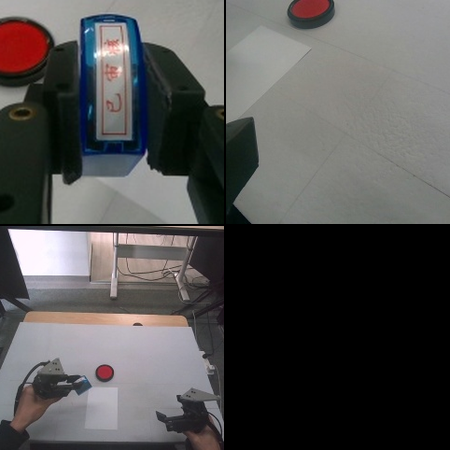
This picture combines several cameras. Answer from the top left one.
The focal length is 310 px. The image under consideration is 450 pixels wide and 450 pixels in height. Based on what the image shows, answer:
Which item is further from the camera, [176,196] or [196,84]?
[176,196]

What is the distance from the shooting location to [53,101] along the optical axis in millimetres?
84

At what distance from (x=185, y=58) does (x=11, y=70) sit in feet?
0.514

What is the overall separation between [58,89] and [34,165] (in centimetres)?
2.7

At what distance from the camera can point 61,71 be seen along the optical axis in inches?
3.61

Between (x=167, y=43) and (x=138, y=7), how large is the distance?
0.052 meters

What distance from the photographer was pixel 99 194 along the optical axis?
0.711 feet

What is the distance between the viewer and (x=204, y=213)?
80 millimetres

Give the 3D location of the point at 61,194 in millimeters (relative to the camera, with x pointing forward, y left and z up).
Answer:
(212, 35, -57)

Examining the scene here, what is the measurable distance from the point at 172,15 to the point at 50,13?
0.124m

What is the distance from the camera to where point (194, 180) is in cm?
8.7

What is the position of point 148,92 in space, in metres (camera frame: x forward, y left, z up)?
(0.100, -0.011, 0.006)

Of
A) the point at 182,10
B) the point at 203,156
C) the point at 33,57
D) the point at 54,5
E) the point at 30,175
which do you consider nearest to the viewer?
the point at 30,175

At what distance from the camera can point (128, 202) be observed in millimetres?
218

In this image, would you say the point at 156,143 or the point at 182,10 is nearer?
the point at 156,143

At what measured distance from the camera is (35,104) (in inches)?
3.23

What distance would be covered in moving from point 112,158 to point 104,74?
2.6 centimetres

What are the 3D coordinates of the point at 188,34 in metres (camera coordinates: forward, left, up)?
(0.306, -0.074, 0.076)

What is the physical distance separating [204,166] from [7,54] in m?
0.209

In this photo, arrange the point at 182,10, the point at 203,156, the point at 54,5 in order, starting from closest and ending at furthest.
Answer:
the point at 203,156, the point at 54,5, the point at 182,10

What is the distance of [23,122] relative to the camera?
0.074 meters

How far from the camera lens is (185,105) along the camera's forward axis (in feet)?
0.280

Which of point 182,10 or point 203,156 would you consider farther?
point 182,10
